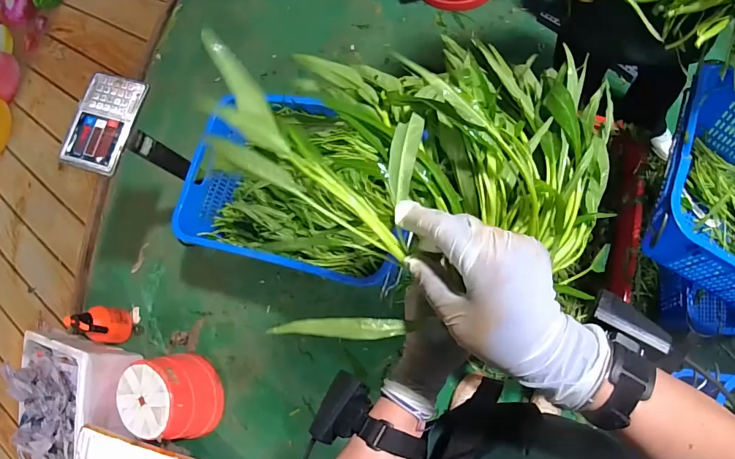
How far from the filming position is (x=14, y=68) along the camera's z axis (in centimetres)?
132.8

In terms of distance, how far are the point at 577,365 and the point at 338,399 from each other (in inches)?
9.06

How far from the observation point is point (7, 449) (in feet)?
4.165

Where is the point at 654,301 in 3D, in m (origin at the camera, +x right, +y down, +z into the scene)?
(0.820, 0.170, 1.085)

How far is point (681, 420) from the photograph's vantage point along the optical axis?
0.733ft

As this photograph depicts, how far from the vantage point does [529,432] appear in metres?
0.369

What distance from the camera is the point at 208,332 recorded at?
58.67 inches

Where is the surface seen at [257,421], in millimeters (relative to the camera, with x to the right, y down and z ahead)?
(-364, 623, 1351)

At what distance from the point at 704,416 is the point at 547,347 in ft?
0.432

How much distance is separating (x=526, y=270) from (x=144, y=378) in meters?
1.325

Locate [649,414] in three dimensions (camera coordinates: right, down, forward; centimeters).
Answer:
(18.5, 11.1, 23.2)

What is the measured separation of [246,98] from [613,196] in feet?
3.136

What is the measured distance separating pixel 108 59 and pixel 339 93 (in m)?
1.955

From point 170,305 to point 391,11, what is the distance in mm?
1409

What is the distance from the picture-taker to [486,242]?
0.250m

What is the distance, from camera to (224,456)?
1325 mm

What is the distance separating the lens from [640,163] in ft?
2.984

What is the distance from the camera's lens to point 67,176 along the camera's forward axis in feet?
5.537
